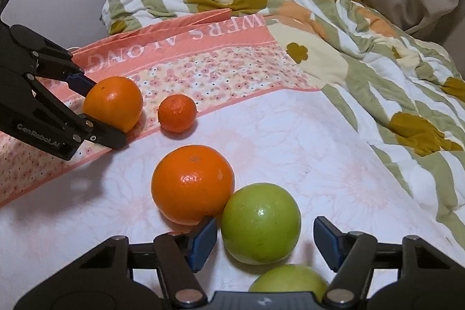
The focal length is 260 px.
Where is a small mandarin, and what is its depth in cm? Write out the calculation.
Pixel: (177, 113)
Edge pixels: (177, 94), (177, 133)
Size in the image = 133 - 94 = 39 px
Actual size ≈ 3.4 cm
Distance = focal length × actual size / size in the image = 260 × 3.4 / 39 = 22.7 cm
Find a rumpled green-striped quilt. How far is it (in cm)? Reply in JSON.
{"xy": [416, 86], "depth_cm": 70.0}
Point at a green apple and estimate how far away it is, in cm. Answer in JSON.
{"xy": [260, 222], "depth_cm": 14.2}
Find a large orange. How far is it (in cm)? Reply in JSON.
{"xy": [113, 106], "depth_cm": 19.1}
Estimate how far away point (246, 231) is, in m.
0.14
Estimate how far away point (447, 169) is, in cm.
44.0
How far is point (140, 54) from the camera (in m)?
0.30
